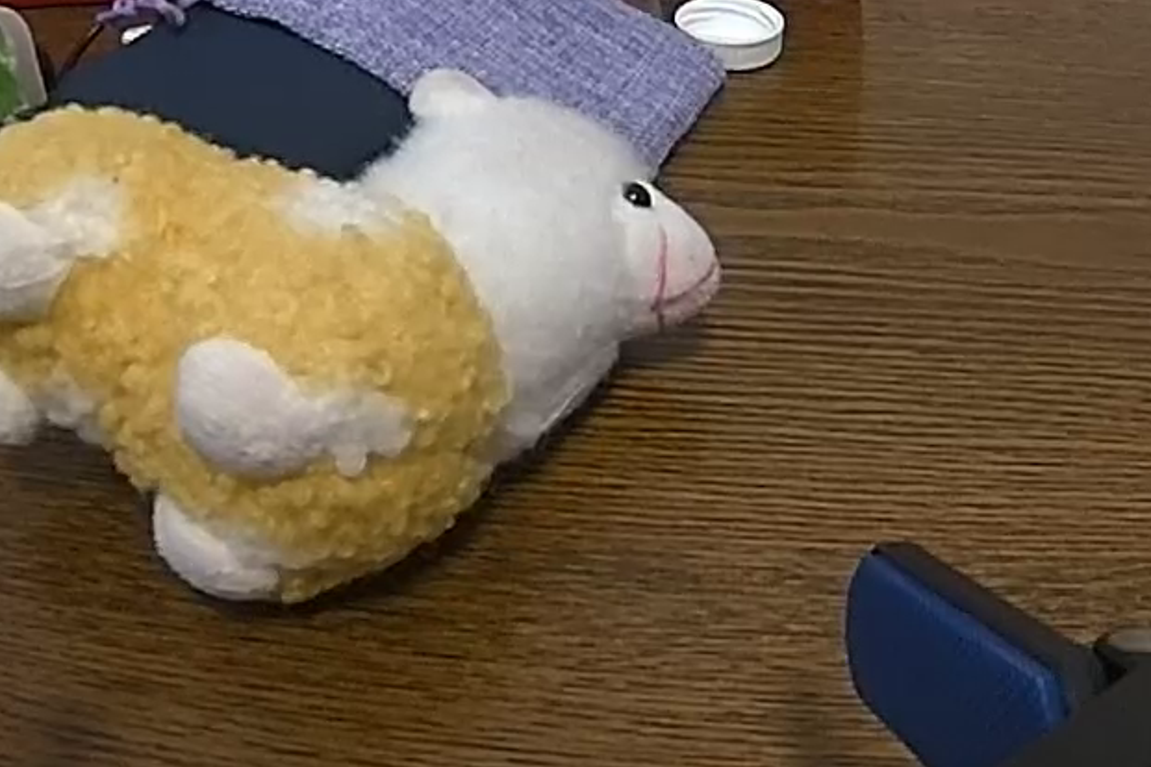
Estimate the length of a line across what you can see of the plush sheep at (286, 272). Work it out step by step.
Actual size: about 8.1 cm
Endpoints: (153, 118), (478, 494)
Apparent size = sqrt((478 - 153)^2 + (494 - 118)^2) = 497 px
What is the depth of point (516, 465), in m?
0.24
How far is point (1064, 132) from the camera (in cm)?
32.8
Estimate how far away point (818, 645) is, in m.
0.20
